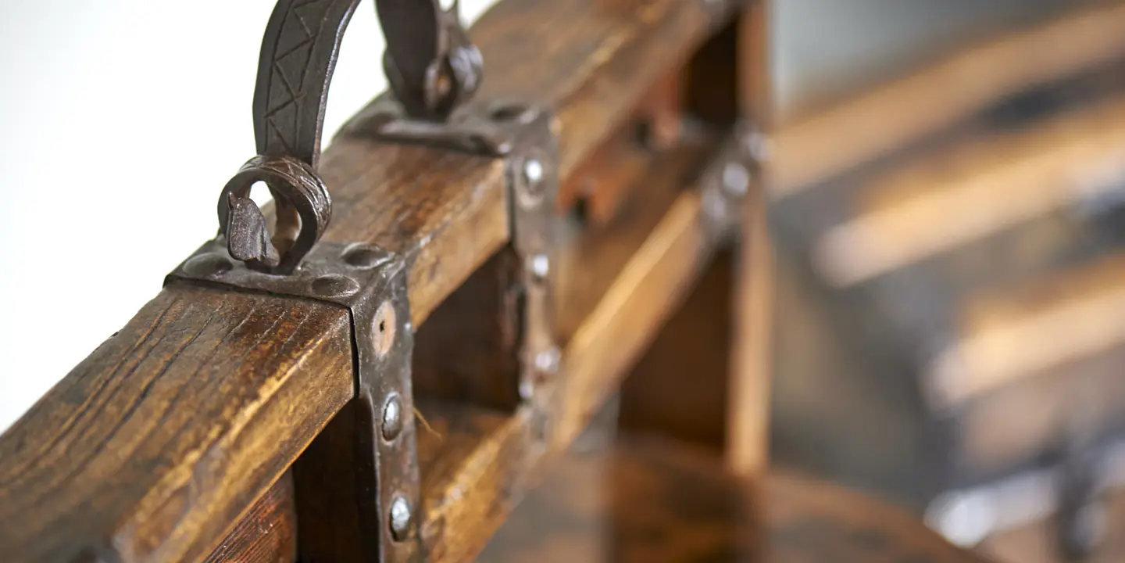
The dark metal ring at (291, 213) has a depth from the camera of 20.3 in.
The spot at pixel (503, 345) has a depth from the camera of 24.8 in.
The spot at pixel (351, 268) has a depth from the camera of 20.4 in.
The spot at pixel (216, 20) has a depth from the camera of 21.2 in.
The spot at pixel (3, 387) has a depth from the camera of 20.1 in.
